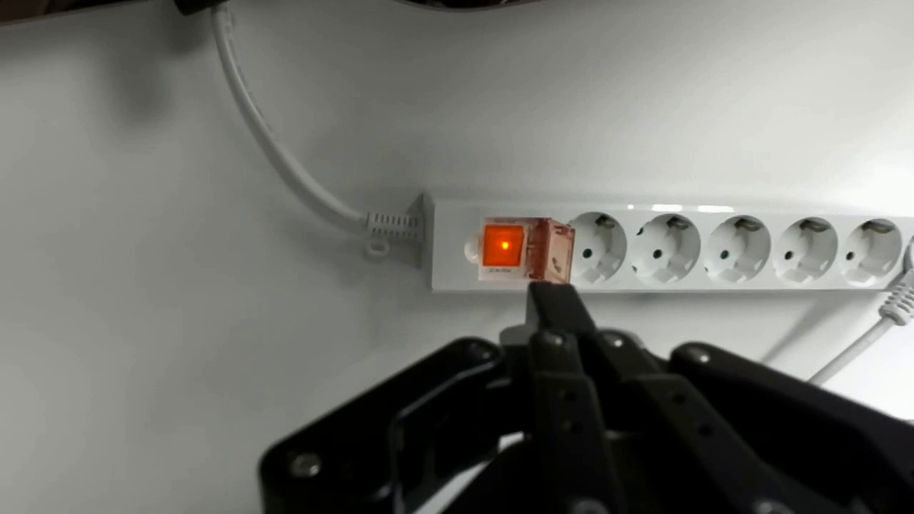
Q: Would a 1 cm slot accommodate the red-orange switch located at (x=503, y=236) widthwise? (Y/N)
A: N
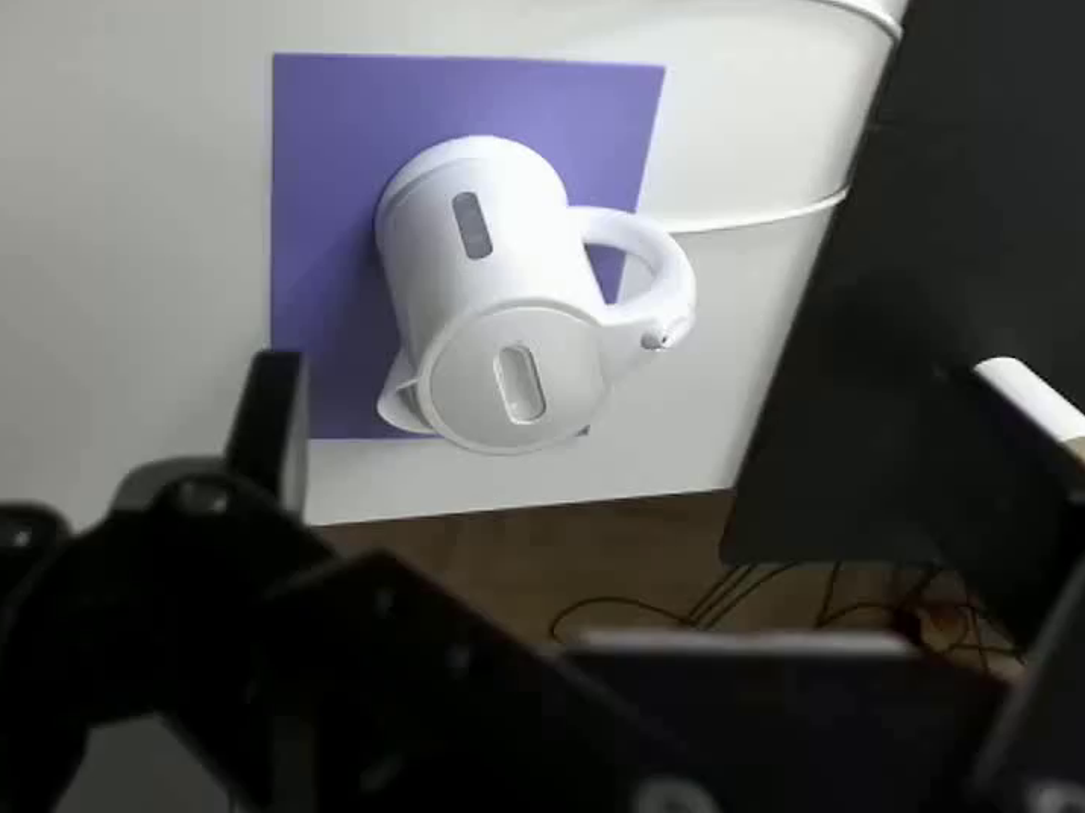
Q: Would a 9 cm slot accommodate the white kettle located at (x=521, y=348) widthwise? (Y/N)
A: N
